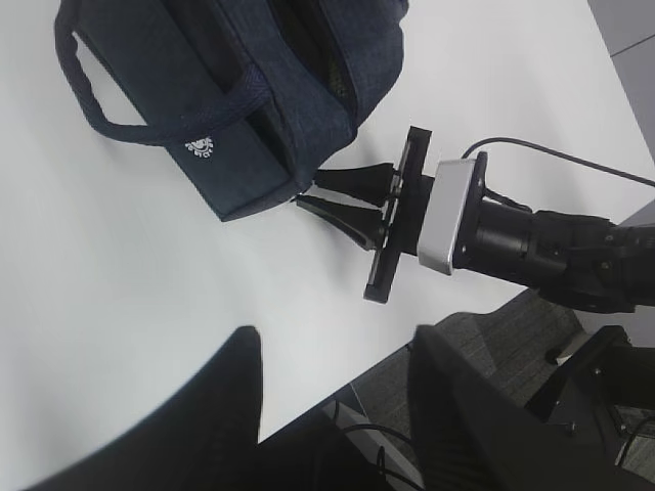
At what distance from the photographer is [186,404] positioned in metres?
0.08

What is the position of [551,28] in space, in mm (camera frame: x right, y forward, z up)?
(301, 684, 271)

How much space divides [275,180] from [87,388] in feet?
0.70

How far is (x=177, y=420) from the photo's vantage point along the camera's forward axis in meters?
0.08

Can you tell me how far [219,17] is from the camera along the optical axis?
27.3cm

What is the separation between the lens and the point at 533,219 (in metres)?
0.34

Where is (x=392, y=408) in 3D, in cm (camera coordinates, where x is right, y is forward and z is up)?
(18.4, 144.1, -51.2)

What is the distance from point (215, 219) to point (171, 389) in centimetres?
14.4

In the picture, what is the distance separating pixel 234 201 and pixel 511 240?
0.689 feet

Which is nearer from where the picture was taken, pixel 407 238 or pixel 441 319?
pixel 407 238

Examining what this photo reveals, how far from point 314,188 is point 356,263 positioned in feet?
0.28

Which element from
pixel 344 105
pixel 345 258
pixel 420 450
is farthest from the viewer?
pixel 345 258

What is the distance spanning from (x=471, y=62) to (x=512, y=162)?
0.425ft

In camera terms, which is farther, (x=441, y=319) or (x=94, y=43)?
(x=441, y=319)

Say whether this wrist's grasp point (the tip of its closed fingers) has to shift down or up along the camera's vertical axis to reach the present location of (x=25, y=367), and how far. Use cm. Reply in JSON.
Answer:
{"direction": "down", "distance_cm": 6.4}

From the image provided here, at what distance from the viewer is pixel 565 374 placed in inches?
22.97

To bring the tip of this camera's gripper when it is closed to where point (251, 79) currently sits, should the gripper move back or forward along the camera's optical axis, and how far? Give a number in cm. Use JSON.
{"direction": "forward", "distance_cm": 15.3}

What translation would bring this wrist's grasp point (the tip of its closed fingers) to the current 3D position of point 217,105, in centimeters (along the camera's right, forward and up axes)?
(-6.5, 16.3, 10.4)

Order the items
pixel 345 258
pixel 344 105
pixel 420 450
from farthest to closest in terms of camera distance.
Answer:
pixel 345 258
pixel 344 105
pixel 420 450

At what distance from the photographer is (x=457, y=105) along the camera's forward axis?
0.59 metres

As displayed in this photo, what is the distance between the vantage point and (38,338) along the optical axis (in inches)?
14.56

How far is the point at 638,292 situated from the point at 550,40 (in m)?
0.49

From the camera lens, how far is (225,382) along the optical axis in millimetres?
91

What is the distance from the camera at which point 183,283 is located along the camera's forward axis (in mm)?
422

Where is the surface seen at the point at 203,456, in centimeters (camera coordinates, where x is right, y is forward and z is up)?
(-1.7, 7.1, -3.2)

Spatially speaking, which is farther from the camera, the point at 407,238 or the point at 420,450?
the point at 407,238

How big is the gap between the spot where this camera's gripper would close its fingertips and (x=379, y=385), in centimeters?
138.1
